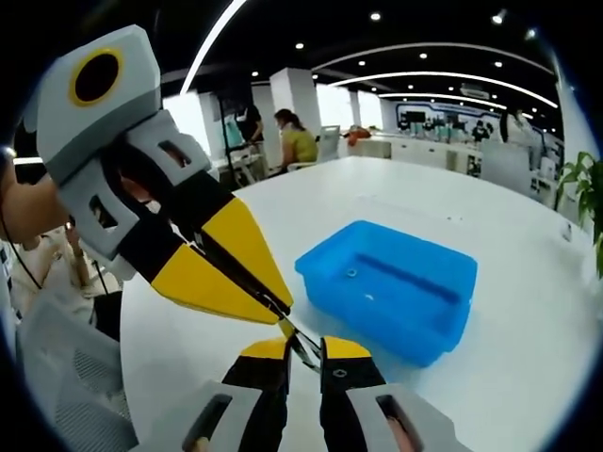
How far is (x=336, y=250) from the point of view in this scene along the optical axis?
24.1 cm

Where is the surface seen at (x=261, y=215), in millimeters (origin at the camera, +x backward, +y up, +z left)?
(-463, 59, 101)

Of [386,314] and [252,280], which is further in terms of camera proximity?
[386,314]

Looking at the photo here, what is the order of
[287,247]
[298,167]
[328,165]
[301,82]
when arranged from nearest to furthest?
[287,247], [328,165], [298,167], [301,82]

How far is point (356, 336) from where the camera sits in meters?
0.172

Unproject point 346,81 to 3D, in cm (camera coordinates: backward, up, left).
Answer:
(-375.3, 398.6, -105.5)

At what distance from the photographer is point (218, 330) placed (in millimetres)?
195

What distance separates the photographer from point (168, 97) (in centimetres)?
255.0

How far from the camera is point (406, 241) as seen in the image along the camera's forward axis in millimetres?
217

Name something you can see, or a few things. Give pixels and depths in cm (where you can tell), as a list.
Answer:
- blue container [415,314]: 17.7 cm
- white table [528,236]
- tweezers [293,331]: 8.7 cm

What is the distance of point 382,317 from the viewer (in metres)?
0.142

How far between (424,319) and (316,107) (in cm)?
434.9

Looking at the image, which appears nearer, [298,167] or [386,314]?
[386,314]

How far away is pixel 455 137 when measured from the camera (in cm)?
318.5

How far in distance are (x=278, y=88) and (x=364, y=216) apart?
405.3cm

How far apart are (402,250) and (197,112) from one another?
14.878 ft

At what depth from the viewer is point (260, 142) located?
187.6 centimetres

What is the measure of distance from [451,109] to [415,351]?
18.481ft
